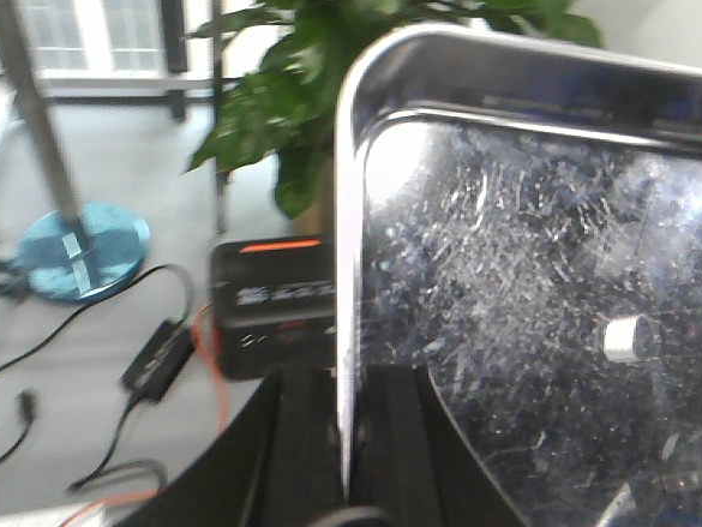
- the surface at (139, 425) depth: 1.225 metres
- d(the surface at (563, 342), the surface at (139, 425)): 1.198 metres
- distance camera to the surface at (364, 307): 0.172 metres
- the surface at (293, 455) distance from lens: 0.096 metres
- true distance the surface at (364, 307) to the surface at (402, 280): 0.014 metres
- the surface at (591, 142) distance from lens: 0.197 metres
